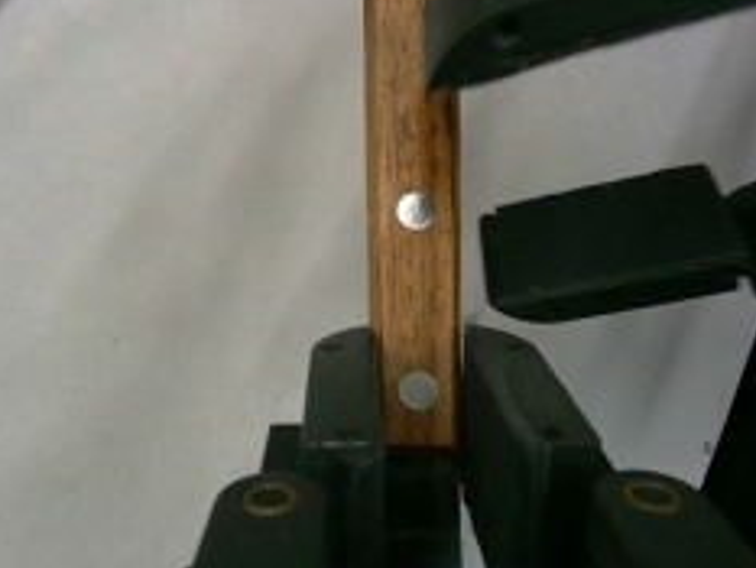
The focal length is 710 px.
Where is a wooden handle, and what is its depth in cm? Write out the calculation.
Position in the image: (410, 115)
Opposite edges: (368, 200), (455, 198)
Size in pixels = √((455 − 368)² + (200 − 198)²) = 87 px
True size ≈ 1.1 cm
Depth = focal length × true size / size in pixels = 710 × 1.1 / 87 = 9.0 cm
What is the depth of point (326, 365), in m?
0.091
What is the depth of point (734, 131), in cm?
20.6
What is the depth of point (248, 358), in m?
0.169
